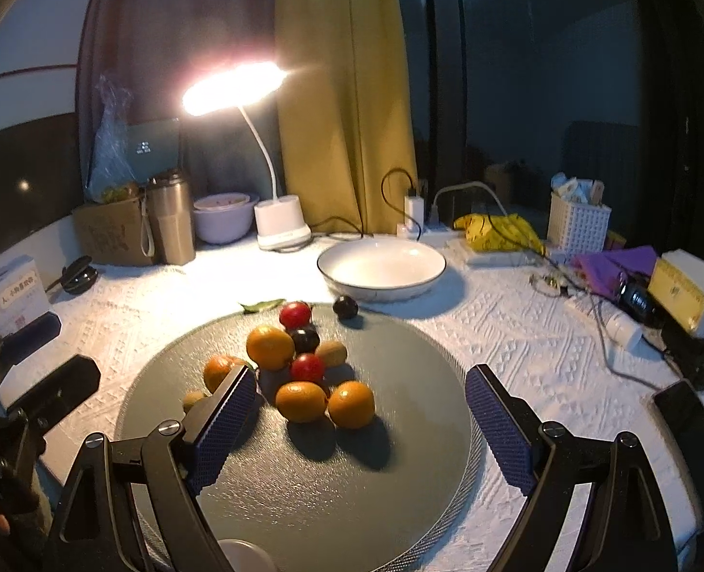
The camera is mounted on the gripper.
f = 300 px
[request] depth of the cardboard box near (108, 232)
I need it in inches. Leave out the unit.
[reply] 17.3
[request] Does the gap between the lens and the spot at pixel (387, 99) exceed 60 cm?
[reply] No.
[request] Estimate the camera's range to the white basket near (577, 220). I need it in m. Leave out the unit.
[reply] 0.386
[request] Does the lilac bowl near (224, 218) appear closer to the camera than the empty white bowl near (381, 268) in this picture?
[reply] No.
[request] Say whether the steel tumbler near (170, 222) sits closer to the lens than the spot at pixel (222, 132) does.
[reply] Yes.
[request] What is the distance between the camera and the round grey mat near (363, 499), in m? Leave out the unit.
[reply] 0.149
